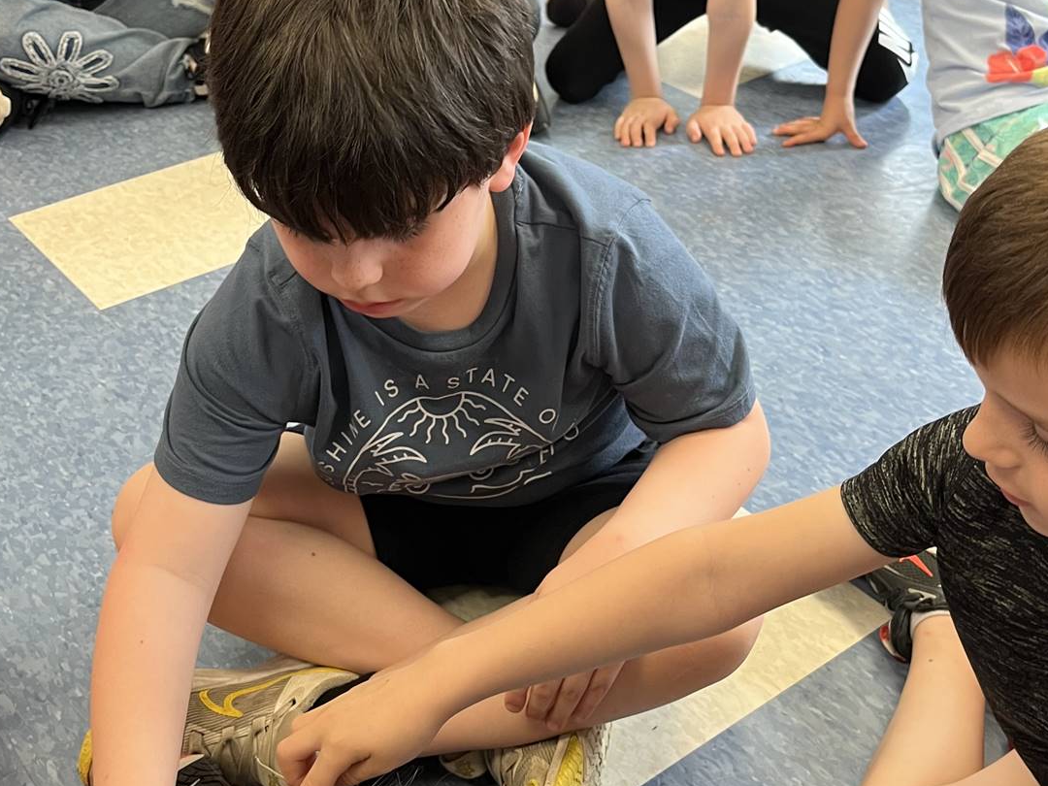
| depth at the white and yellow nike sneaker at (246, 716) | 44 in. |
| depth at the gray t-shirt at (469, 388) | 42 in. |
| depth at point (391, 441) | 43 in. |
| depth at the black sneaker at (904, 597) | 47 in. |
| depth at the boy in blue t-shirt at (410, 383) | 42 in. |
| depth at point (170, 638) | 40 in. |
